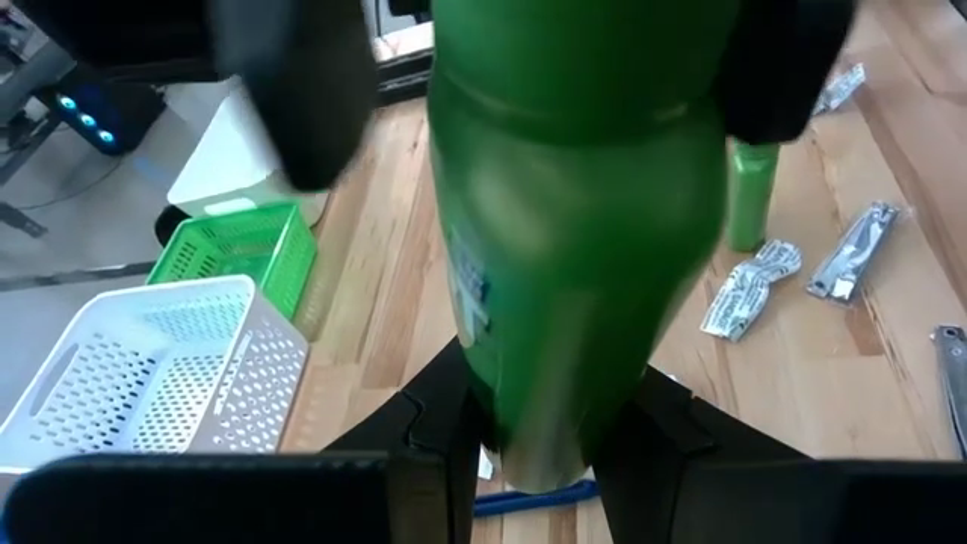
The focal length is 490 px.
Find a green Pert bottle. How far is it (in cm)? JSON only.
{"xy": [579, 133], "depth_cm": 4.1}
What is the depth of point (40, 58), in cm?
282.5
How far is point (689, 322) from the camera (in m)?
0.326
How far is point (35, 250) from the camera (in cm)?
263.6
